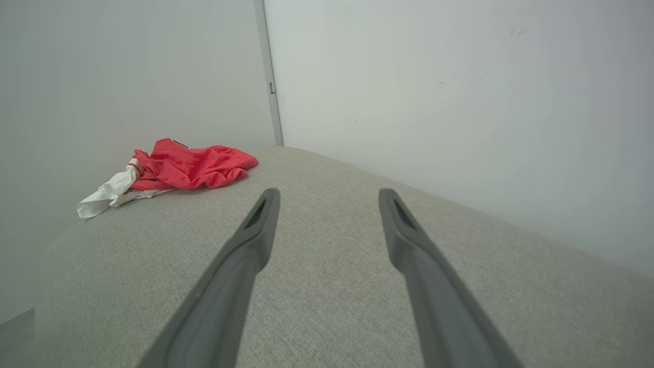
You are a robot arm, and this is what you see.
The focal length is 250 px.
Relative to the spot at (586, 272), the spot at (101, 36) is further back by 25.7 cm.
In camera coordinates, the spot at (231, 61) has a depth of 73.2 cm.
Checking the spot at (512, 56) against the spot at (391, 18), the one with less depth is the spot at (512, 56).
